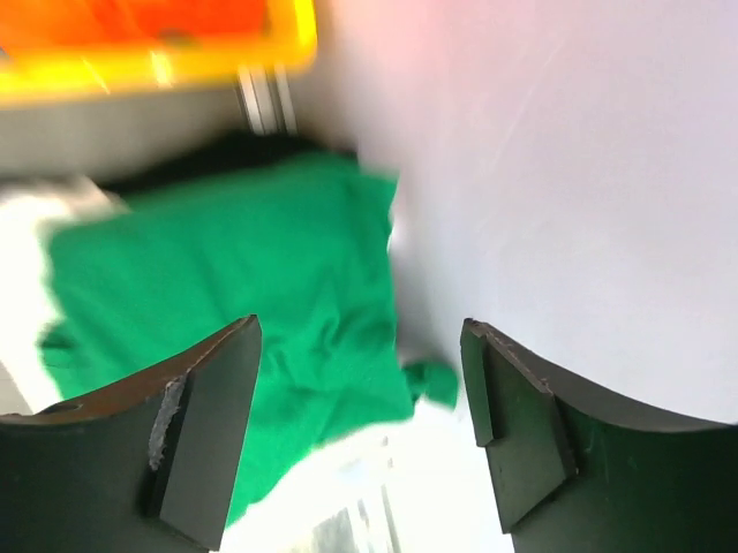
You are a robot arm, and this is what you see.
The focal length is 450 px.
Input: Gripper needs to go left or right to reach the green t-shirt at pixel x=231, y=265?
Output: Left
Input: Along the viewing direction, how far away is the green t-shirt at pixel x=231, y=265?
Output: About 0.239 meters
